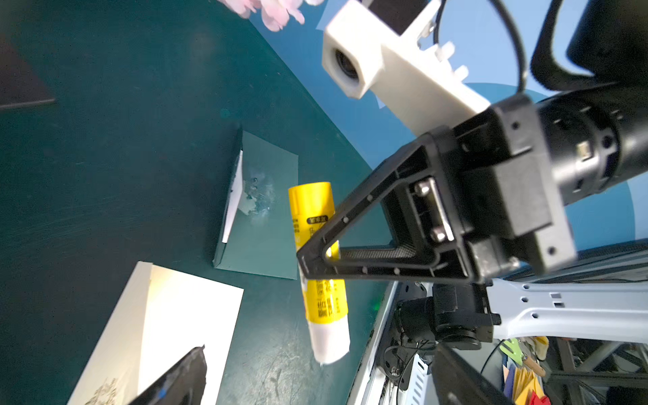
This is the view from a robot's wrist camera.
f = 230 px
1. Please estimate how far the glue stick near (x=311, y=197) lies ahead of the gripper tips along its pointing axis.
0.055 m
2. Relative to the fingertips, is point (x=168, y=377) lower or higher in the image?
lower
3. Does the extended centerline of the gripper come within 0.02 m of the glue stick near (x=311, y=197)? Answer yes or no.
no
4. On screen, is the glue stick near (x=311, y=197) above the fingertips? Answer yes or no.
yes
